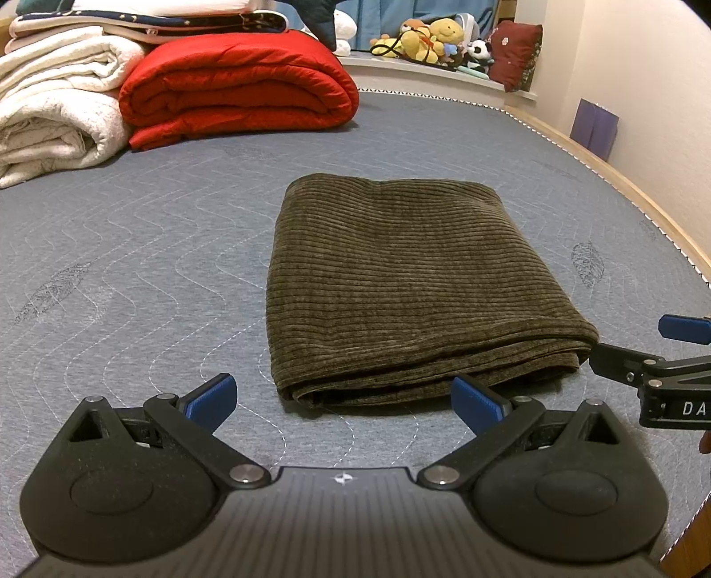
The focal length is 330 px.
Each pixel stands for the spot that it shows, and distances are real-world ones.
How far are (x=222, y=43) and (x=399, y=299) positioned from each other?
0.713 m

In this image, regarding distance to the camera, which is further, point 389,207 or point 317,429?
point 389,207

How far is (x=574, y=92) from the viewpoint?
1189mm

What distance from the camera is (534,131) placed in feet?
3.747

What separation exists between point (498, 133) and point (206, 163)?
973mm

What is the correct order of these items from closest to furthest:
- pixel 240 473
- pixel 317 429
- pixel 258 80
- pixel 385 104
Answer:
pixel 240 473 → pixel 317 429 → pixel 258 80 → pixel 385 104

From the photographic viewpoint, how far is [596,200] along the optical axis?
2.279ft

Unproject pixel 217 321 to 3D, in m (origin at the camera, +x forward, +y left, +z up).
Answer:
(0.314, 0.125, -0.016)

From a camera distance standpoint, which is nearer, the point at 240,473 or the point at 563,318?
the point at 240,473

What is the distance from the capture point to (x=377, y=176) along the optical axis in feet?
1.891

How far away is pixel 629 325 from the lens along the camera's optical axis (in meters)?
0.360

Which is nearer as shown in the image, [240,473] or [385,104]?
[240,473]

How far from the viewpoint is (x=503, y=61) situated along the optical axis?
3.924 feet

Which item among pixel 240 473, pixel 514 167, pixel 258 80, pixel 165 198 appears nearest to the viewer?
pixel 240 473

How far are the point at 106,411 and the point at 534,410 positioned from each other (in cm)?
12.5

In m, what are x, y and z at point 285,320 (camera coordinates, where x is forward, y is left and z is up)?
(0.247, 0.044, -0.011)

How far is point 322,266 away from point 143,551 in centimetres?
25.7

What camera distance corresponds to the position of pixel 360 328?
0.828ft

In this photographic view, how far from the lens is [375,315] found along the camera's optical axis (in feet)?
0.859

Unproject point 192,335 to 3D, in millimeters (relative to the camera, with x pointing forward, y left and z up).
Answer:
(297, 146, -29)

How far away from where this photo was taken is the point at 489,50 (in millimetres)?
1228

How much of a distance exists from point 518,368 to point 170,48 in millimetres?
908

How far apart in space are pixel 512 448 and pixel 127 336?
1.114 ft
